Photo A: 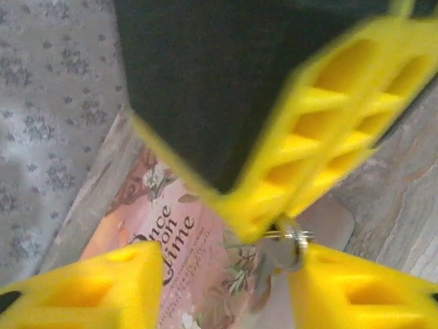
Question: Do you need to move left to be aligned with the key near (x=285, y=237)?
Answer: No

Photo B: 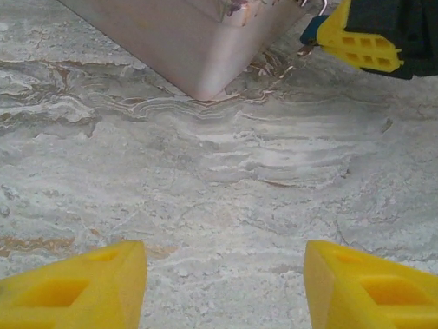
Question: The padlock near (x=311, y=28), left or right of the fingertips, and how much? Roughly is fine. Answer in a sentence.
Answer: I need to move sideways to line up with the padlock near (x=311, y=28), and the move is 0.07 m to the right.

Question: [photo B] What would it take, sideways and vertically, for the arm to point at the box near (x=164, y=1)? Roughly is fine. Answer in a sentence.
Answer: In the plane normal to the approach direction, the tool must move to align with the box near (x=164, y=1) by 0.04 m to the left and 0.05 m up.

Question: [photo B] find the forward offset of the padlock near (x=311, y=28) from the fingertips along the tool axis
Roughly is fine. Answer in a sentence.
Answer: Only counting the approach direction, the padlock near (x=311, y=28) is forward of the fingertip plane by 0.21 m.

